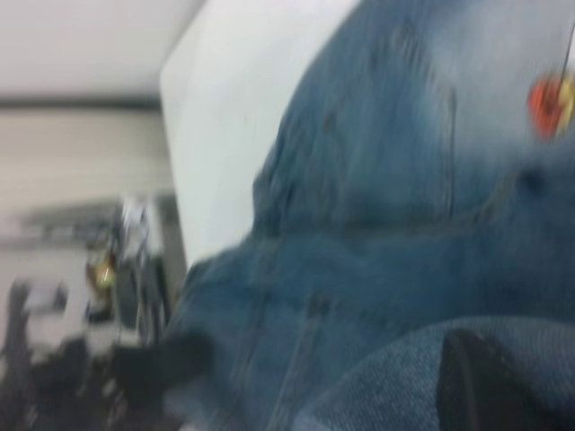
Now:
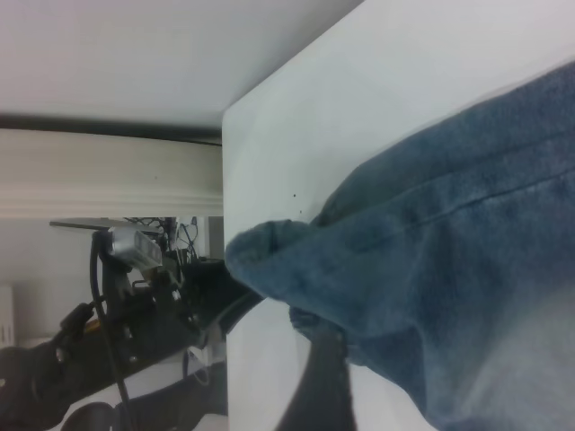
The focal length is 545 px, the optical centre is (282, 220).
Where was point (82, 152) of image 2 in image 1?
[15, 134]
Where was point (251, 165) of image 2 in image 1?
[194, 118]
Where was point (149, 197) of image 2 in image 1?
[93, 173]
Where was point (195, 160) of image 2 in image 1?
[135, 132]
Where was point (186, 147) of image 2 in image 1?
[124, 121]
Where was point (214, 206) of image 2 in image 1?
[162, 177]
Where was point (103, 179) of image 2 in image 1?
[42, 159]
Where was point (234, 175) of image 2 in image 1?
[178, 137]
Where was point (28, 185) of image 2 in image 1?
out of view
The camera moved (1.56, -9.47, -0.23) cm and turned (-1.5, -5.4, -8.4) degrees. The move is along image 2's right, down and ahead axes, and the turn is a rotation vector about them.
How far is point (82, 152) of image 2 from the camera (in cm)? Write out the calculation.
In image 1: (15, 134)
Lens distortion: small
Without the rotation = (15, 134) rotated by (1.5, 5.4, 8.4) degrees = (90, 90)
Disparity in y = 90 - 152 = -62 px
Pixels from centre = 90 - 220 = -130 px
Depth = (focal length * move down - pixels from centre * move ahead) / disparity = (545 * (-9.47) - (-130) * (-0.23)) / (-62) = (-5161.15 - 29.9) / (-62) = -5191.05 / (-62) = 83.7 cm
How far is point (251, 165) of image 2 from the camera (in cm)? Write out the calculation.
In image 1: (194, 118)
Lens distortion: small
Without the rotation = (194, 118) rotated by (1.5, 5.4, 8.4) degrees = (262, 96)
Disparity in y = 96 - 165 = -69 px
Pixels from centre = 96 - 220 = -124 px
Depth = (focal length * move down - pixels from centre * move ahead) / disparity = (545 * (-9.47) - (-124) * (-0.23)) / (-69) = (-5161.15 - 28.52) / (-69) = -5189.67 / (-69) = 75.2 cm
